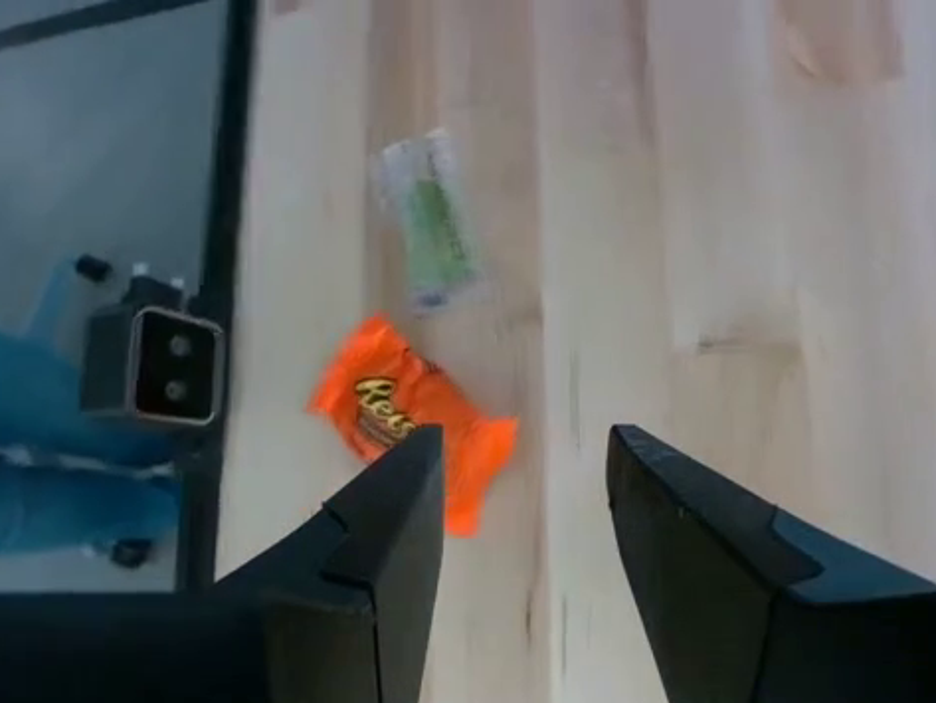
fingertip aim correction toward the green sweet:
3.5 cm left, then 1.4 cm up
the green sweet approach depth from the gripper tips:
16.8 cm
